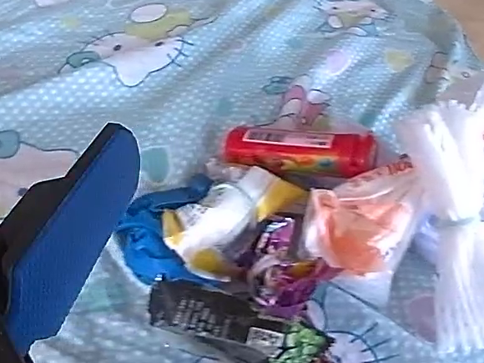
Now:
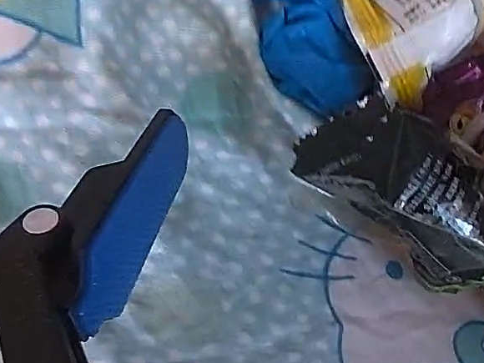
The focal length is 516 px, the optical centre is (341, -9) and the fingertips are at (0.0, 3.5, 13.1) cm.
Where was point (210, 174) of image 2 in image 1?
[110, 335]
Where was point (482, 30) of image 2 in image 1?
[271, 209]
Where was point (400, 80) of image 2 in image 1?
[198, 260]
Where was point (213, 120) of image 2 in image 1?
[107, 306]
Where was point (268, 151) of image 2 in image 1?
[143, 318]
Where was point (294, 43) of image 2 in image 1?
[138, 253]
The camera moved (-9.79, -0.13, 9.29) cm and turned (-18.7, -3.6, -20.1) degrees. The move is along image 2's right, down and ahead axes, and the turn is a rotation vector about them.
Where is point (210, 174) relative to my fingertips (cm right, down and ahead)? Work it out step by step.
Same point in image 1: (110, 335)
Lens distortion: too large to triangulate
Depth by eye ≈ 13.3 cm
Right of the camera ≈ -3.6 cm
Down from the camera ≈ 5.1 cm
From the fingertips = (right, down, depth) - fingertips = (-3.6, 5.1, 13.3) - (0.0, 3.5, 13.1) = (-3.6, 1.6, 0.2) cm
Is that point where the fingertips would close? maybe
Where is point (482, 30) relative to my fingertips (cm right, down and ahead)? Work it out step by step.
Same point in image 1: (271, 209)
Lens distortion: too large to triangulate
Depth by eye ≈ 18.1 cm
Right of the camera ≈ 5.1 cm
Down from the camera ≈ 1.4 cm
From the fingertips = (right, down, depth) - fingertips = (5.1, 1.4, 18.1) - (0.0, 3.5, 13.1) = (5.1, -2.1, 5.0) cm
Is that point where the fingertips would close? no
